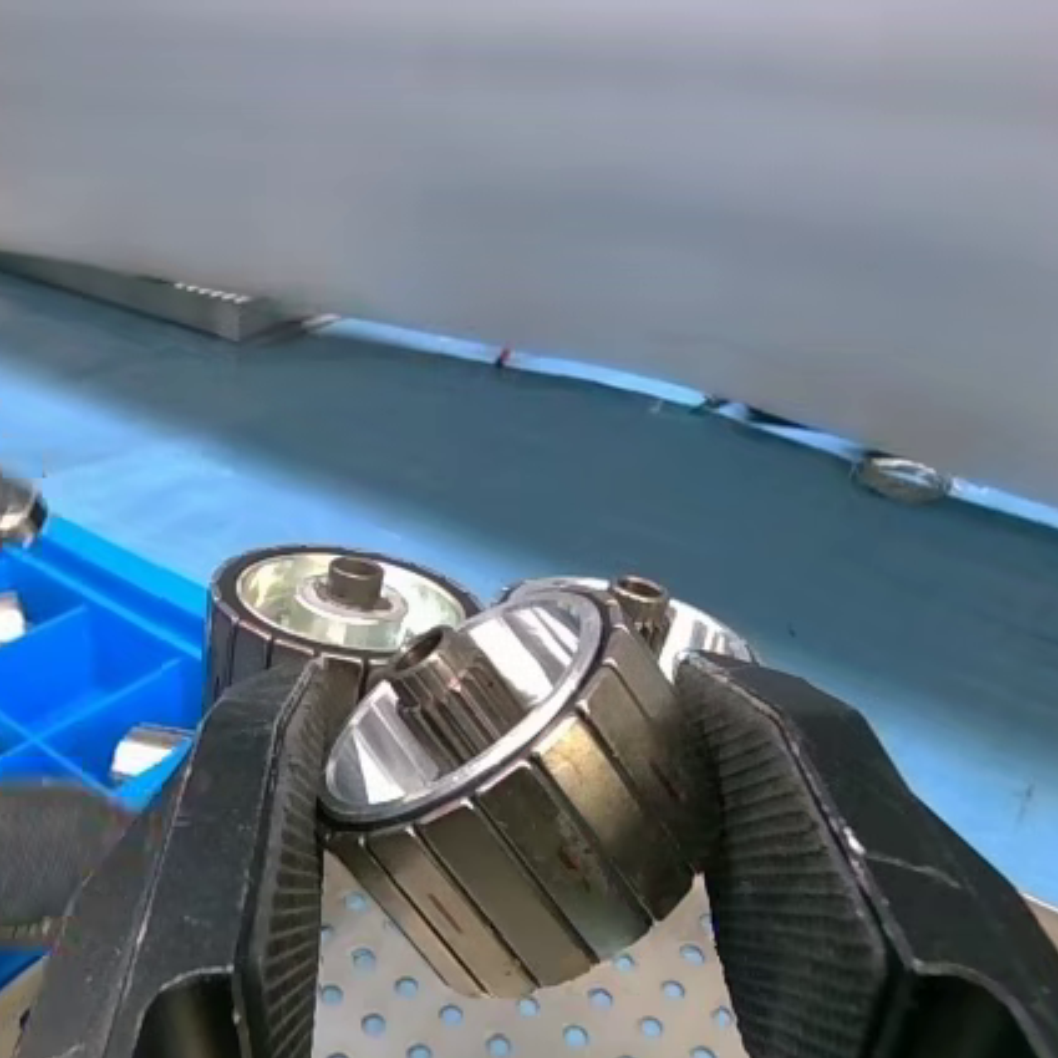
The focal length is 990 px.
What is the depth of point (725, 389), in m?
0.618
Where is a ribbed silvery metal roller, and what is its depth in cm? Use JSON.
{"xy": [519, 777], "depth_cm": 8.3}
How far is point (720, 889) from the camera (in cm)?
8.9
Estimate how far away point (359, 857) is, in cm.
9.2
